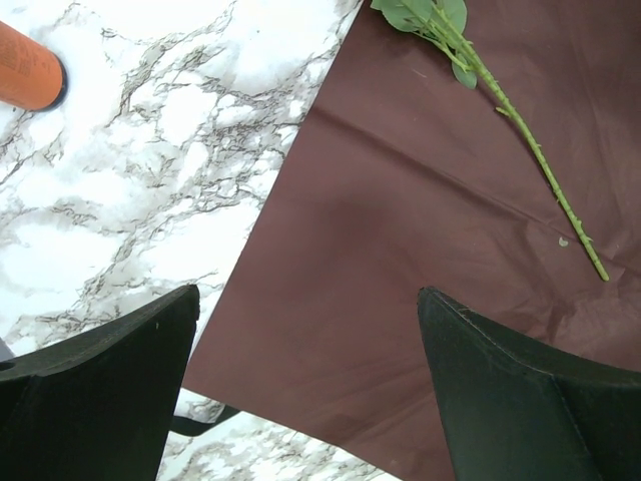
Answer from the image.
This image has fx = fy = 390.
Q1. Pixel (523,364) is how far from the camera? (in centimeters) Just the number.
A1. 7.6

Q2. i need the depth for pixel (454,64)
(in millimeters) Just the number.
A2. 337

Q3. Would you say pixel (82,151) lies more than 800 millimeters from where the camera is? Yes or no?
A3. no

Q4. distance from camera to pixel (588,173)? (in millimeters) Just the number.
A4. 351

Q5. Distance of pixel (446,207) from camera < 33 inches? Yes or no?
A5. yes

